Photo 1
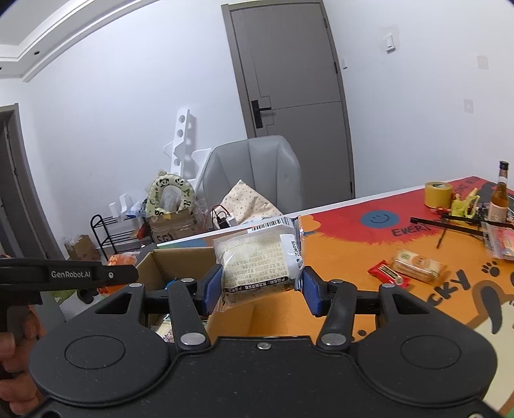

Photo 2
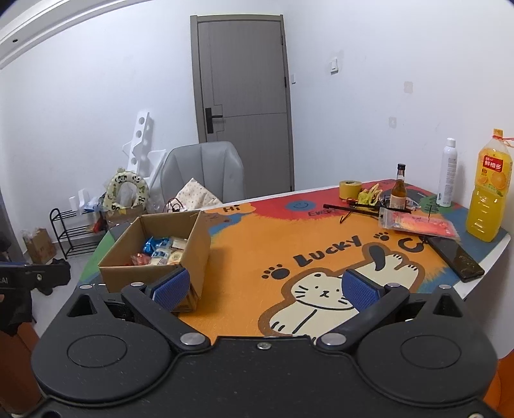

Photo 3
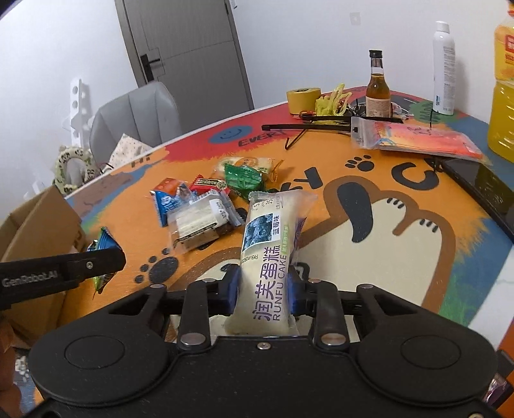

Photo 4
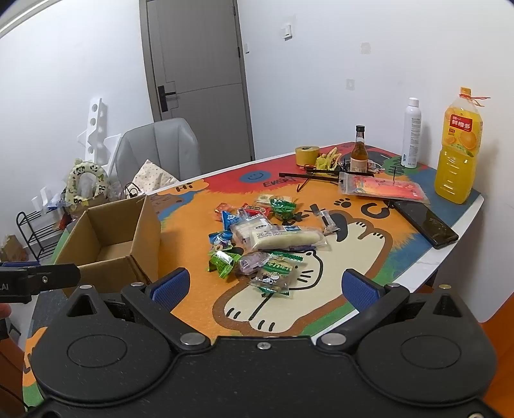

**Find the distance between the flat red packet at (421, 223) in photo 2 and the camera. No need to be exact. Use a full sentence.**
The flat red packet at (421, 223) in photo 2 lies at roughly 535 millimetres from the camera.

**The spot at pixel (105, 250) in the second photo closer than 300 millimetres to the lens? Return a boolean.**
False

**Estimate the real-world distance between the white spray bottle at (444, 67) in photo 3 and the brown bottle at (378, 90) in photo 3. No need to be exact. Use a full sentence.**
A straight line from the white spray bottle at (444, 67) in photo 3 to the brown bottle at (378, 90) in photo 3 would be 219 millimetres long.

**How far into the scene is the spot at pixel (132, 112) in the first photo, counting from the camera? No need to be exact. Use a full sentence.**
The estimated depth of the spot at pixel (132, 112) in the first photo from the camera is 1742 millimetres.

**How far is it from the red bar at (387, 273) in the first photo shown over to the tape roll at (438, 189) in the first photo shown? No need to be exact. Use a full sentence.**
A straight line from the red bar at (387, 273) in the first photo shown to the tape roll at (438, 189) in the first photo shown would be 321 millimetres long.

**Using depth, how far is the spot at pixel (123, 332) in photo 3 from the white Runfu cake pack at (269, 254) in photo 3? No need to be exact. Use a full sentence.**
The real-world distance between the spot at pixel (123, 332) in photo 3 and the white Runfu cake pack at (269, 254) in photo 3 is approximately 93 millimetres.

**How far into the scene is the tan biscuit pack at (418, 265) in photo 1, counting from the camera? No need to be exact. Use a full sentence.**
The tan biscuit pack at (418, 265) in photo 1 has a depth from the camera of 313 millimetres.

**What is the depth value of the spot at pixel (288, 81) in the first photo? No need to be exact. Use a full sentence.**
The estimated depth of the spot at pixel (288, 81) in the first photo from the camera is 1779 millimetres.

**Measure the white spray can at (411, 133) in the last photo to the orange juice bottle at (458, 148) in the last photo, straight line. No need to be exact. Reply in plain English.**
Straight-line distance, the white spray can at (411, 133) in the last photo to the orange juice bottle at (458, 148) in the last photo: 234 millimetres.

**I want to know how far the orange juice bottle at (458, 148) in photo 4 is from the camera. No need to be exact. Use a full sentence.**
Seen from the camera, the orange juice bottle at (458, 148) in photo 4 lies at a depth of 426 millimetres.

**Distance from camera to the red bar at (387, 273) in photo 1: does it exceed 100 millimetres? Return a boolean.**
True

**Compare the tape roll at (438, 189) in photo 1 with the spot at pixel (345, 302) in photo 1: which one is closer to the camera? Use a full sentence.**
Of the tape roll at (438, 189) in photo 1 and the spot at pixel (345, 302) in photo 1, the camera is closer to the spot at pixel (345, 302) in photo 1.

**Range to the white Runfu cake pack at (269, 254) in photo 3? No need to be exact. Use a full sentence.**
Looking through the camera, the white Runfu cake pack at (269, 254) in photo 3 is about 134 millimetres away.

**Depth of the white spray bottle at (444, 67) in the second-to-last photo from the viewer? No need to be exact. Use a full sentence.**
The scene depth at the white spray bottle at (444, 67) in the second-to-last photo is 352 millimetres.

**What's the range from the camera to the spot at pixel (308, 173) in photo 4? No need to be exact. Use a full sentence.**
The camera is separated from the spot at pixel (308, 173) in photo 4 by 708 millimetres.

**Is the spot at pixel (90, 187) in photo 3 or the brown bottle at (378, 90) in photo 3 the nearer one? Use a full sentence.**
Checking the spot at pixel (90, 187) in photo 3 against the brown bottle at (378, 90) in photo 3, the one with less depth is the brown bottle at (378, 90) in photo 3.

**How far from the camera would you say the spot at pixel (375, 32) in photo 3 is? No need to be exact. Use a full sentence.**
The picture puts the spot at pixel (375, 32) in photo 3 at a depth of 582 millimetres.

